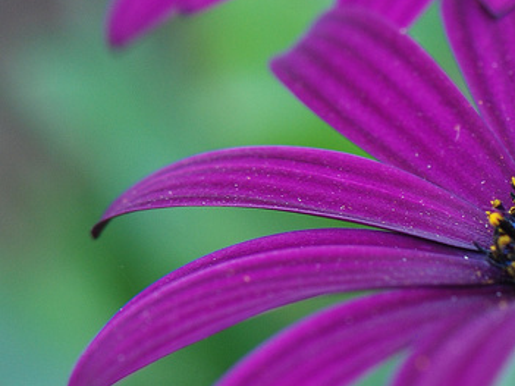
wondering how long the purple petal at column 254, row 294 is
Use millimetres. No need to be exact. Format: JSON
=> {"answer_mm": 26}
